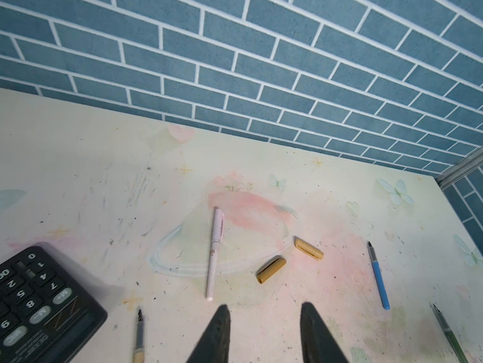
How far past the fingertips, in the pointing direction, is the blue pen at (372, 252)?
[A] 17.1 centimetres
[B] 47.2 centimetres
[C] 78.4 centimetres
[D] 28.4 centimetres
D
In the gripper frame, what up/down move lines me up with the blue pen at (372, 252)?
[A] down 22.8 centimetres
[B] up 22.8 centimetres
A
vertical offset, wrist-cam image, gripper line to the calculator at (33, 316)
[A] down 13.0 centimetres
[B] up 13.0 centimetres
A
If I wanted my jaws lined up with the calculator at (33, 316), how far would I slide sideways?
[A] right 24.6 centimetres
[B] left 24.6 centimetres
B
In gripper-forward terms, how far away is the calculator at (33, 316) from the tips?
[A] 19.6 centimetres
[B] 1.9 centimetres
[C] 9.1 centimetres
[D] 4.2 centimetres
C
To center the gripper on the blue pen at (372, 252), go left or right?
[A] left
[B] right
B
